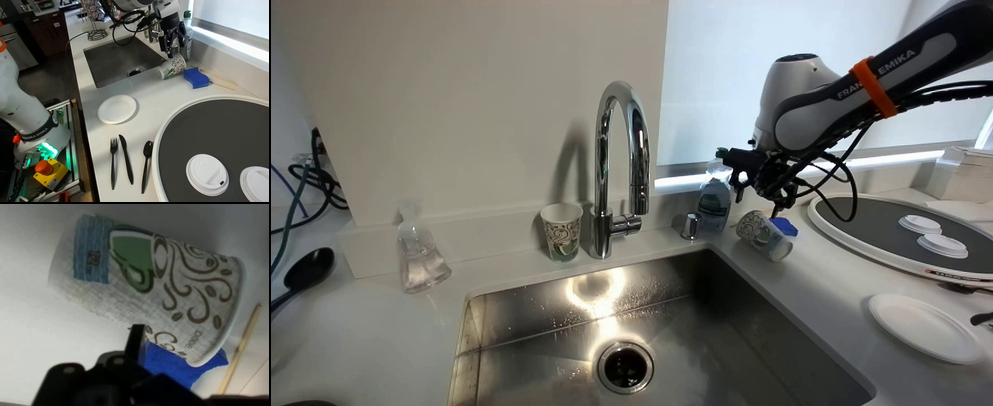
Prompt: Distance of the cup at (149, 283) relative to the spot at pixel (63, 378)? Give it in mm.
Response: About 78 mm.

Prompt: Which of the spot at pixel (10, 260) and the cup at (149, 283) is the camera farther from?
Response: The spot at pixel (10, 260).

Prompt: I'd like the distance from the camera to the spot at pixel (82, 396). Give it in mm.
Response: About 105 mm.

